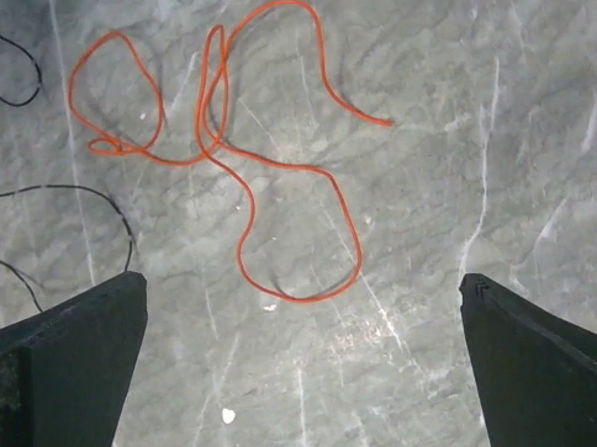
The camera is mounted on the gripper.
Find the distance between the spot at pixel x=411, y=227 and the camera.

Approximately 268 mm.

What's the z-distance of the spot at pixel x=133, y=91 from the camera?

Approximately 296 mm.

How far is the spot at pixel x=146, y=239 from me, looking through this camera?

Approximately 315 mm.

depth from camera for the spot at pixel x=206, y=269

Approximately 307 mm.

